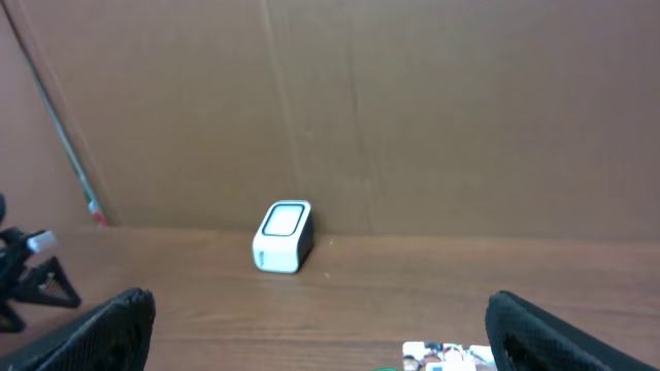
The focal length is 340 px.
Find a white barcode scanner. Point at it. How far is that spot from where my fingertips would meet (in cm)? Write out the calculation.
Where the fingertips would meet: pixel (326, 306), depth ~ 9.5 cm
White barcode scanner: pixel (283, 242), depth ~ 60.2 cm
Ahead = object depth - fingertip depth = 60.2 - 9.5 = 50.7 cm
Right of the fingertips ~ -7.9 cm
Down from the fingertips ~ 7.1 cm
Total distance = sqrt(ahead**2 + right**2 + down**2) = sqrt(50.7**2 + (-7.9)**2 + 7.1**2) = 51.8 cm
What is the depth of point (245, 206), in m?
0.782
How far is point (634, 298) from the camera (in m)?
0.432
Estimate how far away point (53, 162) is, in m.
0.974
